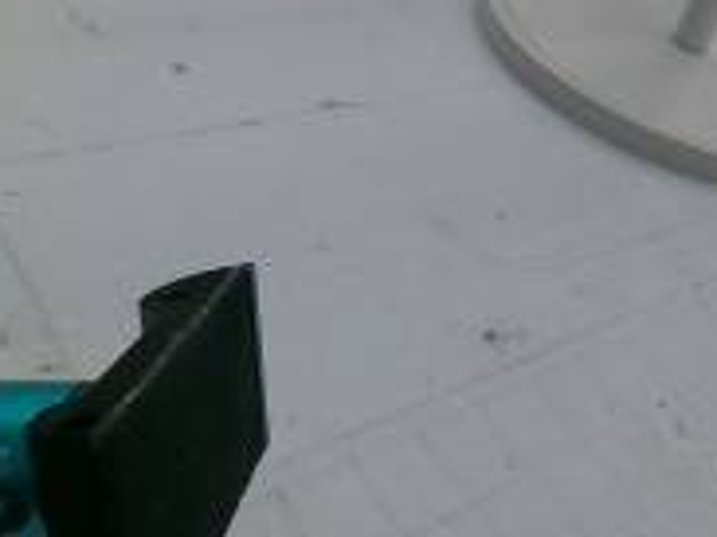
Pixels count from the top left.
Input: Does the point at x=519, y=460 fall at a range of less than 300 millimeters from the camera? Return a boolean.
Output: True
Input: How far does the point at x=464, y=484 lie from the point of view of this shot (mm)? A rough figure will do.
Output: About 206 millimeters from the camera.
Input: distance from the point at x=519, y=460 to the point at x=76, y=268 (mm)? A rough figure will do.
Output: 127 millimeters or so.
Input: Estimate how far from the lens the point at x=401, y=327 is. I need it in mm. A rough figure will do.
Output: Close to 242 millimeters.
